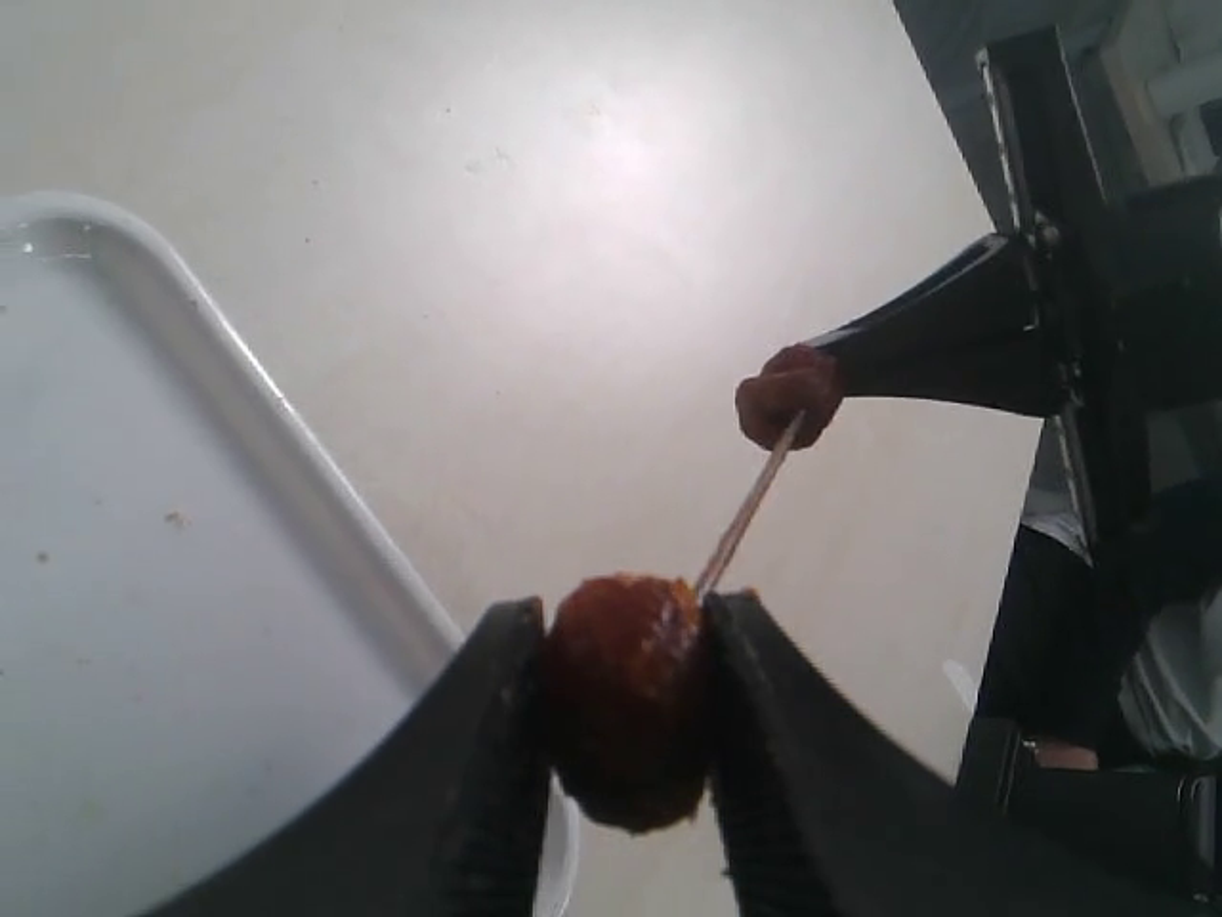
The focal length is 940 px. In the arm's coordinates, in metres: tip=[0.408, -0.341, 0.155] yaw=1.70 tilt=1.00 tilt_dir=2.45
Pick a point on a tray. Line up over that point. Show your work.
Tray: at (218, 631)
Spot straight below the gripper: (86, 662)
Error right in the picture ≈ 0.031 m
Error up in the picture ≈ 0.008 m
Picture right, in the arm's axes = (cos(yaw), sin(yaw)) = (cos(1.70), sin(1.70)) = (-0.129, 0.992)
Picture up, in the arm's axes = (-sin(yaw), cos(yaw)) = (-0.992, -0.129)
Move = error right · picture right + error up · picture up = 0.031 · (-0.129, 0.992) + 0.008 · (-0.992, -0.129) = (-0.012, 0.030) m
Target = tip + move = (0.408, -0.341) + (-0.012, 0.030) = (0.396, -0.311) m
Distance to move = √((-0.012)² + 0.030²) = 0.032 m
Lined up before moving (within 0.02 m)? 0.032 ≥ 0.02, so no
